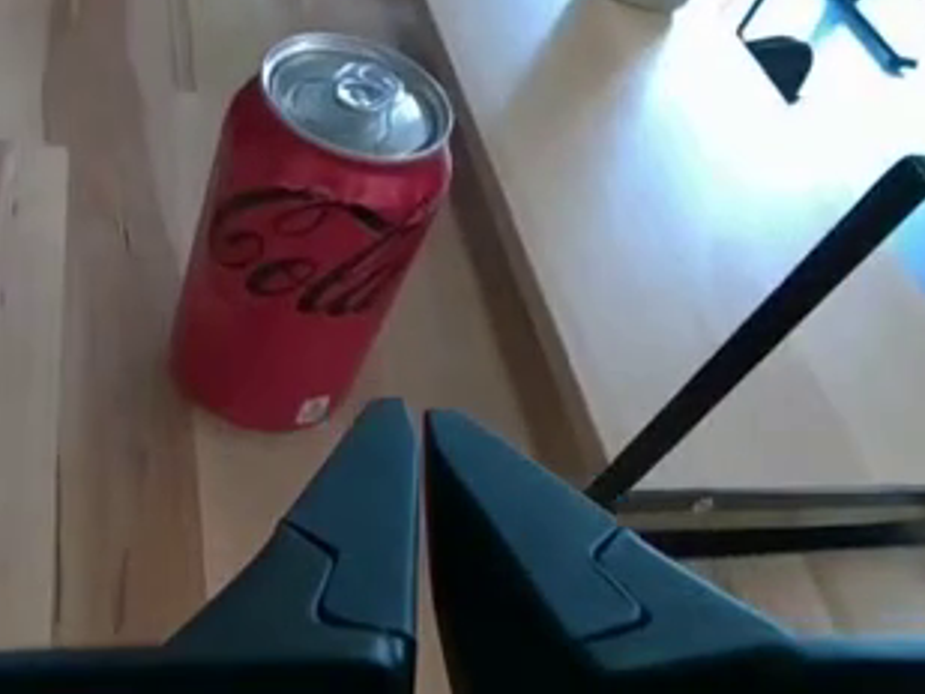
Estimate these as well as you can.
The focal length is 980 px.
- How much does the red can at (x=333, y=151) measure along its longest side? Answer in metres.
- 0.130 m
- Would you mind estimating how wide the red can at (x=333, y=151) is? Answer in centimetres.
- 5.9 cm
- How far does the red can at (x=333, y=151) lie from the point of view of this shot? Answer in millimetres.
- 248 mm
